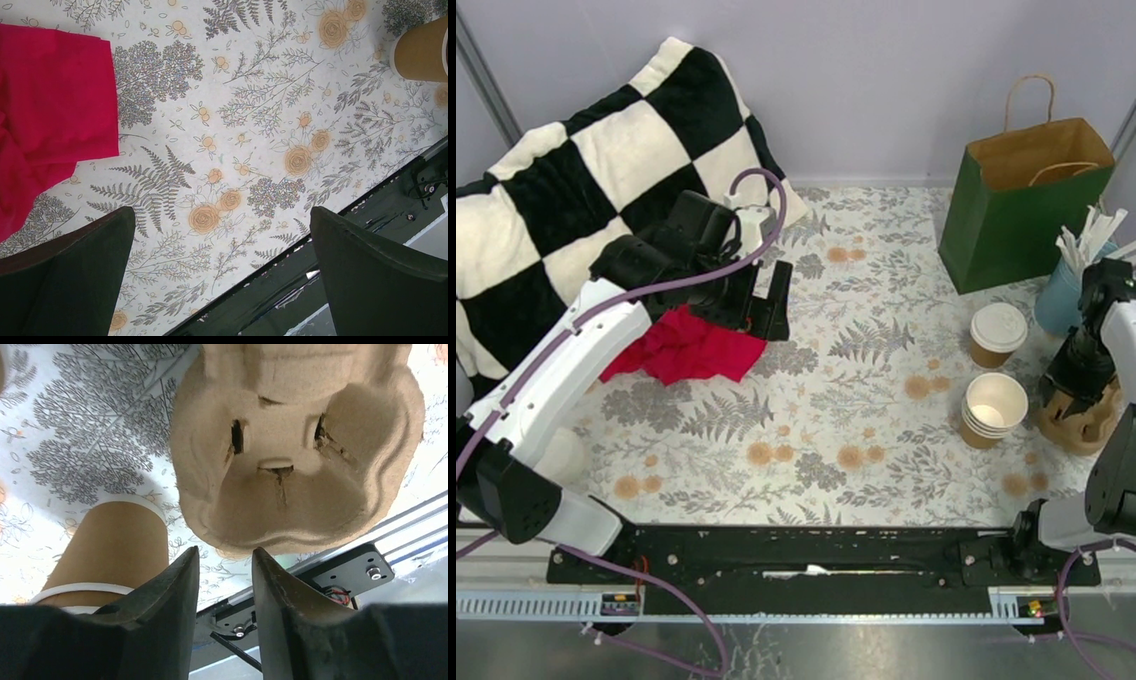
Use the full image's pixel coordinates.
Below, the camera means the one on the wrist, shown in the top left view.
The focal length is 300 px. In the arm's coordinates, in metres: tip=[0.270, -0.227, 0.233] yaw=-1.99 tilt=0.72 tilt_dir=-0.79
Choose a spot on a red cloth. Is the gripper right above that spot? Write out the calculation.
Red cloth: at (7, 126)
Spot straight below the gripper: (169, 148)
Gap right in the image ≈ -0.157 m
Gap up in the image ≈ 0.030 m
Image right, in the arm's axes = (cos(yaw), sin(yaw)) = (cos(-1.99), sin(-1.99)) = (-0.407, -0.913)
Image up, in the arm's axes = (-sin(yaw), cos(yaw)) = (0.913, -0.407)
Move = gap right × image right + gap up × image up = -0.157 × (-0.407, -0.913) + 0.030 × (0.913, -0.407) = (0.091, 0.131) m
Goal = tip + move = (0.270, -0.227) + (0.091, 0.131) = (0.361, -0.096) m
Distance to move = √(0.091² + 0.131²) = 0.160 m
Lined up (within 0.02 m)? 0.160 ≥ 0.02, so no
